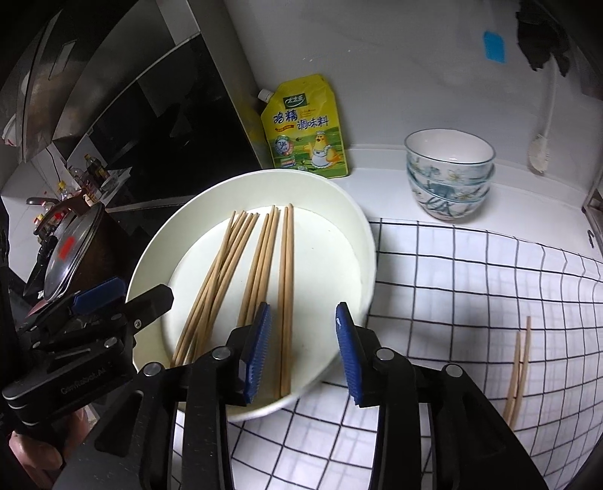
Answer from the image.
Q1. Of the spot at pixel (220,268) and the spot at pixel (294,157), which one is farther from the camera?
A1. the spot at pixel (294,157)

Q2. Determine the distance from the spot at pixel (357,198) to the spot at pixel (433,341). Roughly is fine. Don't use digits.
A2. two hundred thirty millimetres

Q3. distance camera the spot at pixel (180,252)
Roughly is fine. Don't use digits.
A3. three hundred sixteen millimetres

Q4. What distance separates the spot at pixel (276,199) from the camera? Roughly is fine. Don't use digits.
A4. three hundred fifteen millimetres

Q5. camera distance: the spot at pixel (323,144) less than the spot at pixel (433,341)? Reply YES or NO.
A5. NO

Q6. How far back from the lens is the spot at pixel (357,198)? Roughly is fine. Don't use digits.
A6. three hundred thirty-eight millimetres

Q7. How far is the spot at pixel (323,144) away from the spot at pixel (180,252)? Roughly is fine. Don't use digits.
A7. two hundred seventy-six millimetres

